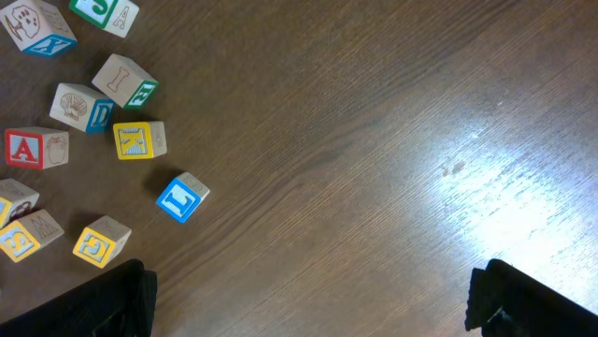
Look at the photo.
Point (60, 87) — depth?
24.4 cm.
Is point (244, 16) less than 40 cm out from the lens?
Yes.
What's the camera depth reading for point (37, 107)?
27.7 cm.
